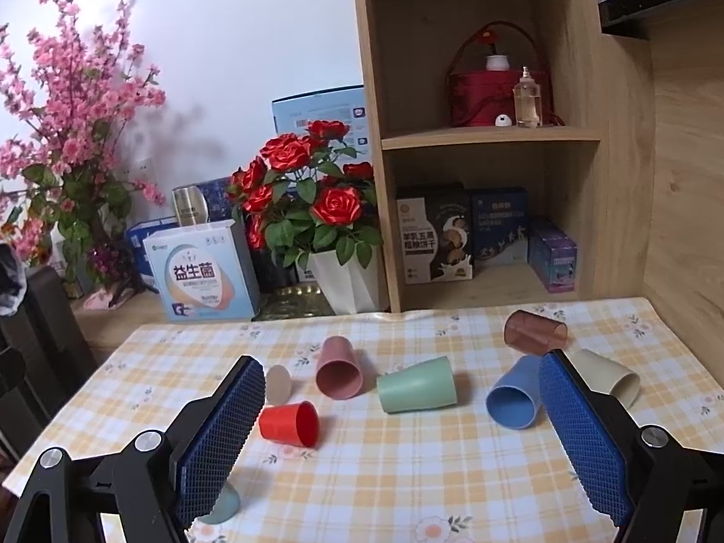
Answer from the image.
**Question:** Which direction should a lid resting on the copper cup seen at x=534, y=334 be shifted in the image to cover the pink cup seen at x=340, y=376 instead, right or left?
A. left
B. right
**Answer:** A.

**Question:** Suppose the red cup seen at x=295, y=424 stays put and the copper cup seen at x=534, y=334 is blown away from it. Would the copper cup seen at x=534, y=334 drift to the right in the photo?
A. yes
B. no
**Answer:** A.

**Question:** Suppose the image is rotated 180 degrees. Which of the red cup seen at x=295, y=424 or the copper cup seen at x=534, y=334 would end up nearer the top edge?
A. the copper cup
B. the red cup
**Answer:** B.

